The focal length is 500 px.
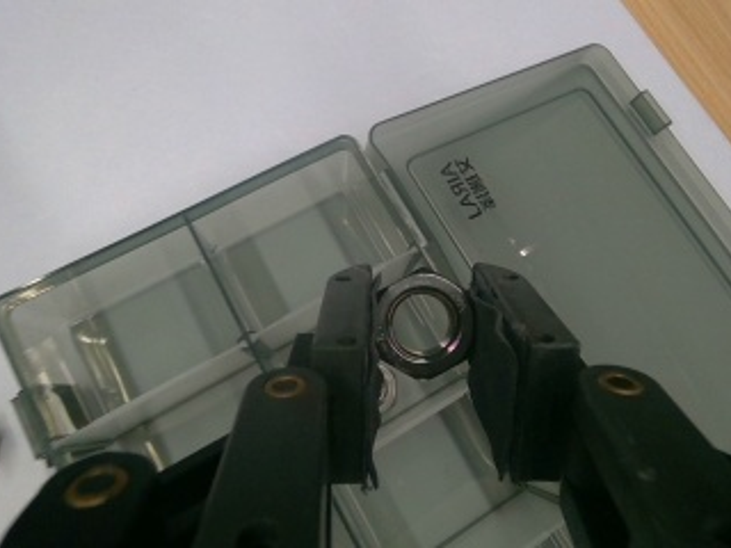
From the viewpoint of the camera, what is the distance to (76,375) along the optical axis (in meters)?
0.190

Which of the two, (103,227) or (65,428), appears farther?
(103,227)

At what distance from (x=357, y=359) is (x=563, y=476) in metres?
0.037

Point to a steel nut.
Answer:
(421, 327)

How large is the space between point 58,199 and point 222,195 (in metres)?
0.087

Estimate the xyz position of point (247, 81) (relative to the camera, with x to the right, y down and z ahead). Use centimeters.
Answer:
(-5.3, -8.8, 22.7)

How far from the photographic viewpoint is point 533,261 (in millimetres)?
201

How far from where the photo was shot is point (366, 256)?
0.684 feet

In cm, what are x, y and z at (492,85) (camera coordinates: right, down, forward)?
(5.5, -8.2, 21.3)

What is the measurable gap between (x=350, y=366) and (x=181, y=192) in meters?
0.164

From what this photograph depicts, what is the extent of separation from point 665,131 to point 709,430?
132 mm

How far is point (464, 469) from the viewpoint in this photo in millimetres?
191

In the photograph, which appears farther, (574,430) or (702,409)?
(702,409)

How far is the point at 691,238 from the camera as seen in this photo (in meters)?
0.213

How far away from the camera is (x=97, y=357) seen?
19.2 cm

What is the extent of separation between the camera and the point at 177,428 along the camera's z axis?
187 millimetres

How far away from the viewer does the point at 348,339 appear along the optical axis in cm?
7.8
